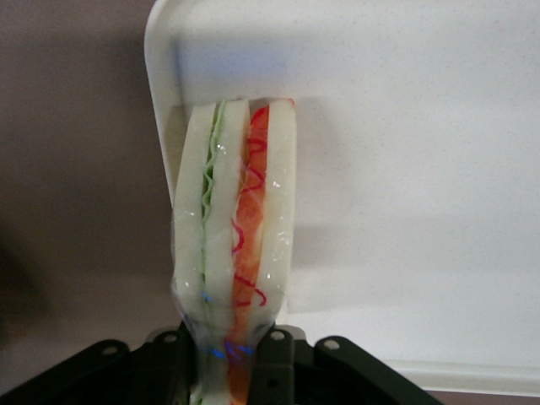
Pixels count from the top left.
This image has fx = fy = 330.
depth check: the point at x=419, y=271 beyond the sandwich at pixel x=236, y=229? (yes/no)
Answer:
yes
Is the cream-beige tray at pixel x=405, y=169 more than 8 centimetres from where the picture was taken? (yes/no)
Answer:
yes
Is the distance from the camera to the point at x=80, y=62 greater than the distance to the point at x=283, y=291? (yes/no)
Answer:
yes
Less than 5 centimetres from the camera: is that where the point at x=283, y=387 is? (yes/no)
Answer:
no
